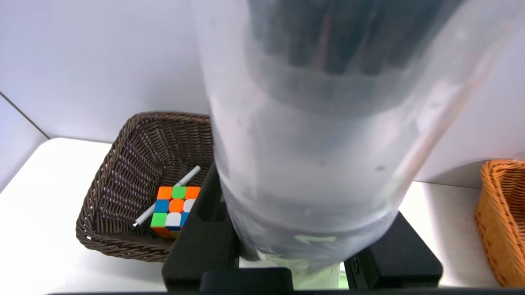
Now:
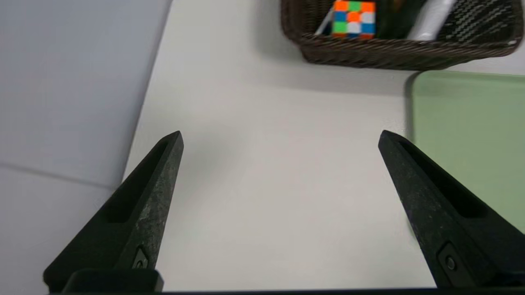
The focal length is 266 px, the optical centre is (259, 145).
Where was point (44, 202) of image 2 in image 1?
out of view
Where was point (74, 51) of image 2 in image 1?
out of view
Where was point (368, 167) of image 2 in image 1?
out of view
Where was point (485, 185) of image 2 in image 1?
out of view
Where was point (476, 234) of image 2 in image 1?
on the gripper
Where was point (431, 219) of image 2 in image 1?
on the gripper
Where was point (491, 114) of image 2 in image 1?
out of view
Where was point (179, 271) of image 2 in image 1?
out of view
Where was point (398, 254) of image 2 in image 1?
out of view
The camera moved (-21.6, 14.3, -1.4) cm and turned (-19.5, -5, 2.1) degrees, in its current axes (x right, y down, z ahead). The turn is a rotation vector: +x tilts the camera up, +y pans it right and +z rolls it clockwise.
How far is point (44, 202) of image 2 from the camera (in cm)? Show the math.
Match in image 1: out of view, so can't triangulate
Depth by eye ≈ 30.5 cm
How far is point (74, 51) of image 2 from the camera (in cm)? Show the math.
Match in image 1: out of view, so can't triangulate
Depth by eye ≈ 33.6 cm
